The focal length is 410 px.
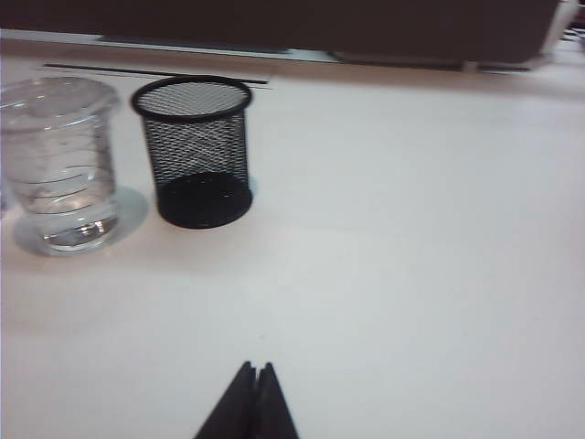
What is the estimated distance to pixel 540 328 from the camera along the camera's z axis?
269 mm

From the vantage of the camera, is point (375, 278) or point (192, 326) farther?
point (375, 278)

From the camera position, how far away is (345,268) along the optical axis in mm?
310

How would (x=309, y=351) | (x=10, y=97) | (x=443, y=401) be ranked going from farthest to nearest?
(x=10, y=97) > (x=309, y=351) > (x=443, y=401)

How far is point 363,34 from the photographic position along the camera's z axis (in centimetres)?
70.2

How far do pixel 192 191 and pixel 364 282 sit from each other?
0.496ft

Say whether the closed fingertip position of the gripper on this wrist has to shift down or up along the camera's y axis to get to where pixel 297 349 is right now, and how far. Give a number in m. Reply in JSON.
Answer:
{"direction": "down", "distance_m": 0.042}

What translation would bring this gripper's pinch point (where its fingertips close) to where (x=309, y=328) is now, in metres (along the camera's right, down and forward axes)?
(0.016, 0.033, 0.168)

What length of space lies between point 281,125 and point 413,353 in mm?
343

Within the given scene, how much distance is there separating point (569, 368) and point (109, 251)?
1.050 ft

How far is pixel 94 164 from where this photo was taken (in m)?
0.29

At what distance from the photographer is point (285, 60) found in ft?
2.44

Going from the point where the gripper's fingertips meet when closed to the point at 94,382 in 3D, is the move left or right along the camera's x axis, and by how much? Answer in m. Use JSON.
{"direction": "left", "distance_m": 0.103}

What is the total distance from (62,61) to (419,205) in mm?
649

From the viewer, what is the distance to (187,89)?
1.115 feet

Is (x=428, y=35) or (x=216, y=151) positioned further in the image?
(x=428, y=35)

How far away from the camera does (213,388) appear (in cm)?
23.0

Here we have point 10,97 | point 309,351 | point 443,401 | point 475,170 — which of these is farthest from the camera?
point 475,170

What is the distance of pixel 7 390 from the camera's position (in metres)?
0.23

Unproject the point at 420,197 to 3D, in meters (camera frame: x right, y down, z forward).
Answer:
(0.115, -0.020, 0.392)

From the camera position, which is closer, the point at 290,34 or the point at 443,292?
the point at 443,292

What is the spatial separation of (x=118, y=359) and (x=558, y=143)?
20.24 inches

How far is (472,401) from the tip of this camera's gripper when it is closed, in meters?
0.18

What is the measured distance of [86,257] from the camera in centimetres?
31.3

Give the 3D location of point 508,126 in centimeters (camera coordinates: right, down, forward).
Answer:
(26.8, -11.6, 53.0)

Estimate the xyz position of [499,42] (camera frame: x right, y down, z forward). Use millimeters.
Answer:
(327, -284, 676)

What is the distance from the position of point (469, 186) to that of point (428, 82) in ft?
1.03
